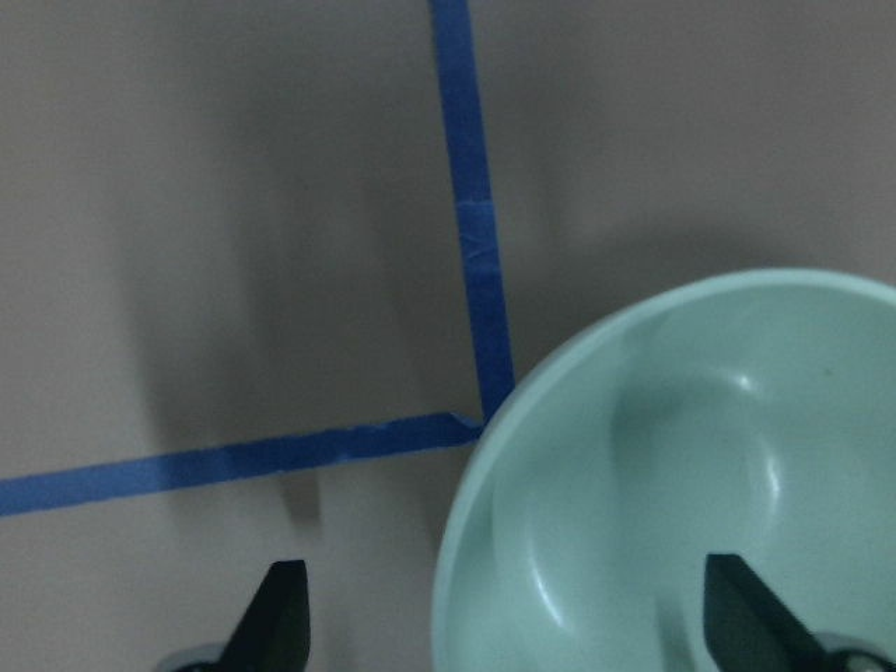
Q1. Should the TCP slide left or right to align with the green bowl at x=717, y=419?
A1. right

Q2. What's the end-effector-frame vertical offset between the gripper's line and the green bowl at x=717, y=419? (in cm) Digits only. Use signs: + is down.
A2. -3.4

Q3. Along the tool's pointing axis, how far past the tip is the green bowl at x=717, y=419? (in cm) Digits only.
A3. 1.9

